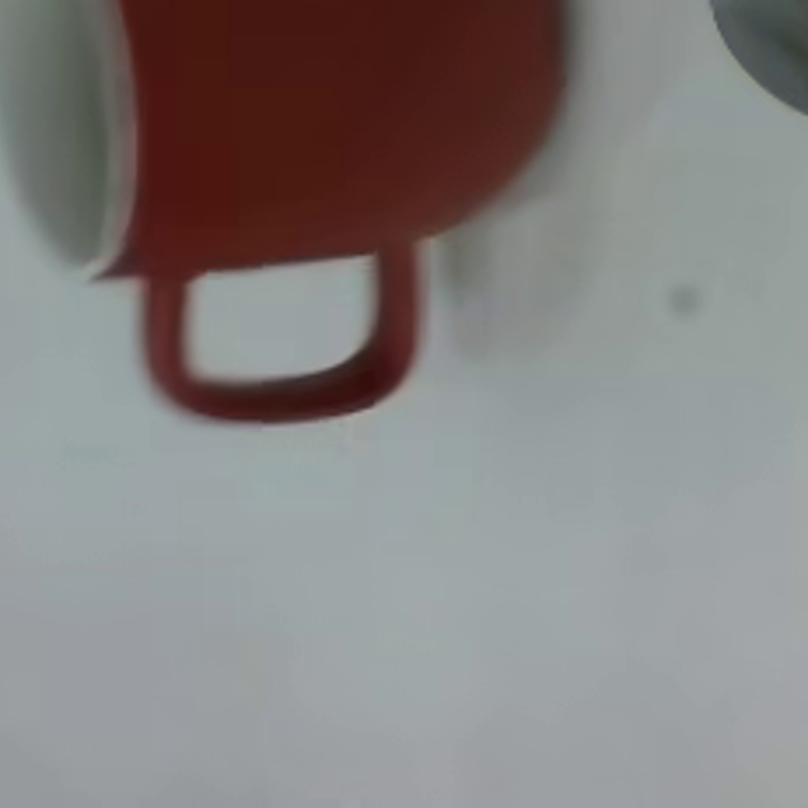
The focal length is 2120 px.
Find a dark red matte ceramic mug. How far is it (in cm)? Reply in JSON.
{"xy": [278, 8], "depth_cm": 34.9}
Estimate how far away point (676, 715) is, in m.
0.394
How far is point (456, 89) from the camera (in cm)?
36.9
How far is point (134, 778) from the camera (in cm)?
70.6
